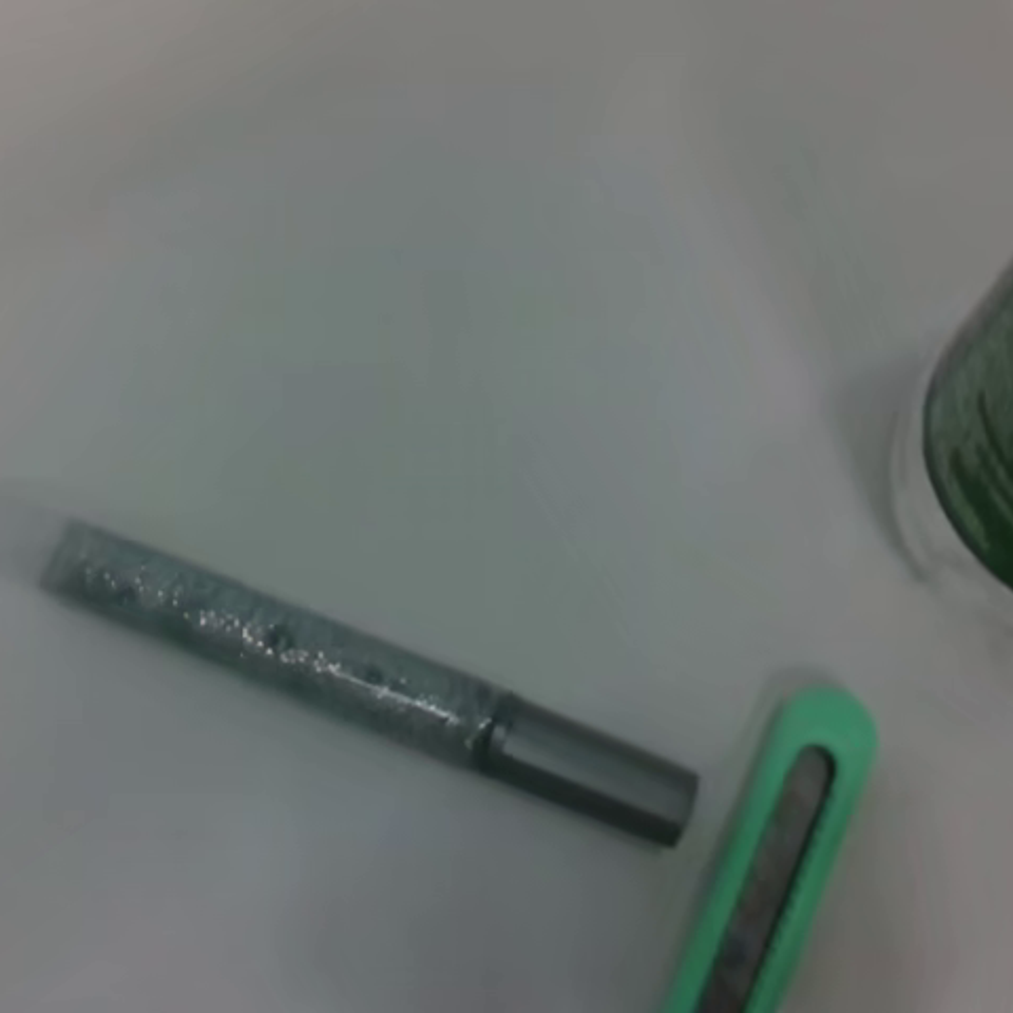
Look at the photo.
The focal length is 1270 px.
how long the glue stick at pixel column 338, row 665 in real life 114 millimeters
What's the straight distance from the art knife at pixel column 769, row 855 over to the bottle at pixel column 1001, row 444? 74 millimeters
